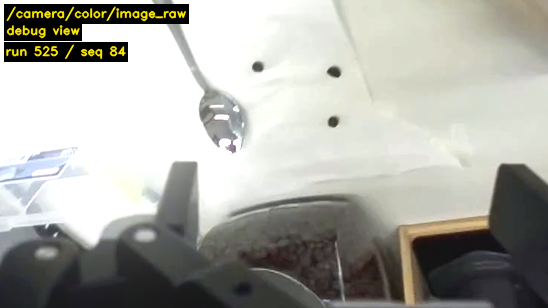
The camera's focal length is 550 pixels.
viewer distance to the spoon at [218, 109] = 42 cm.
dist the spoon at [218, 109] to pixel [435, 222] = 23 cm.
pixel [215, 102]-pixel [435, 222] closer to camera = Pixel [215, 102].
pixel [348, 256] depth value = 48 cm.
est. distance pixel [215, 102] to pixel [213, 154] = 7 cm.
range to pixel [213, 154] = 47 cm.
